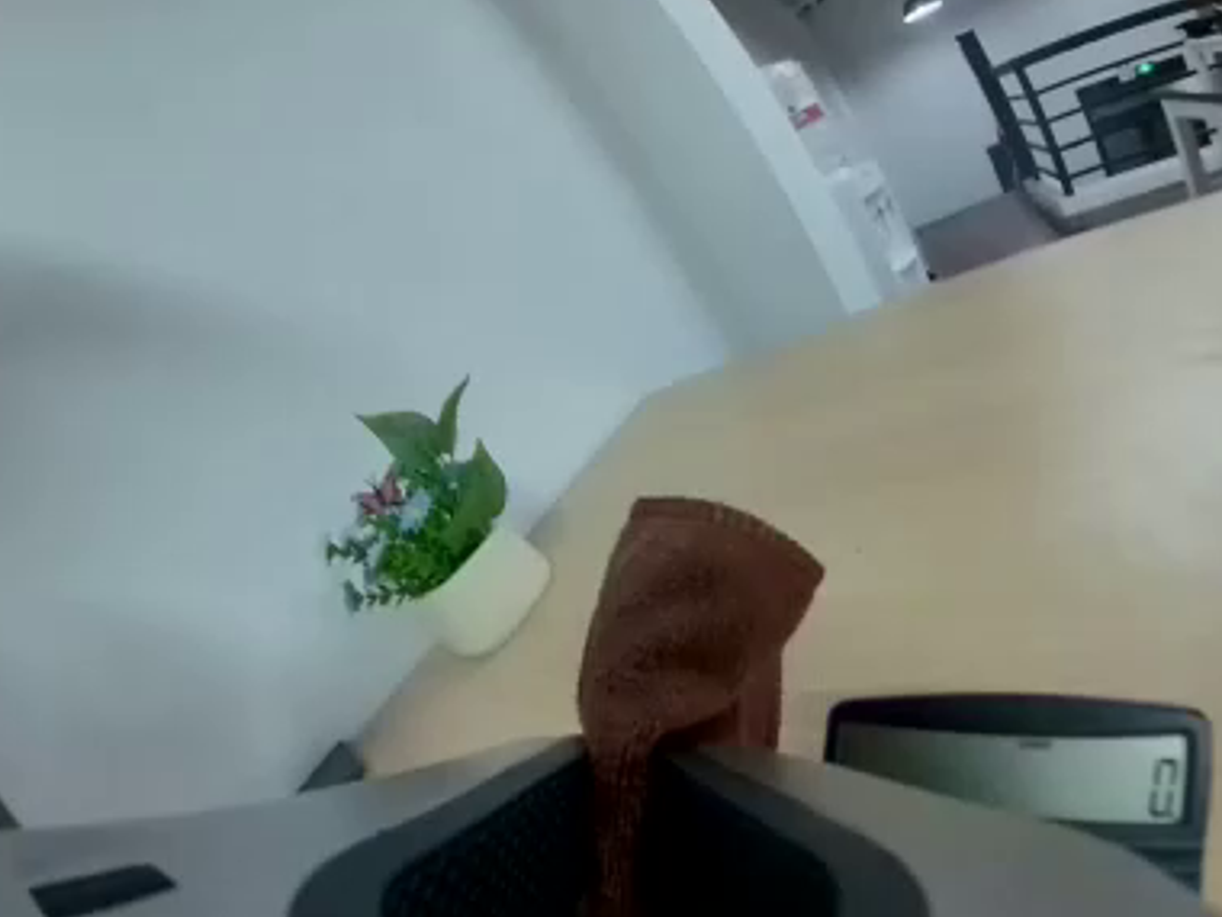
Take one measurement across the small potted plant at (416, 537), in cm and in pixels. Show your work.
Real size ≈ 16.0 cm
Edges: (345, 569), (507, 498)
Apparent size = √((507 − 345)² + (569 − 498)²) = 177 px
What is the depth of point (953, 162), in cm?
370.1
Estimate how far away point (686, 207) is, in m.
1.05
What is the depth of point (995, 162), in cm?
346.4
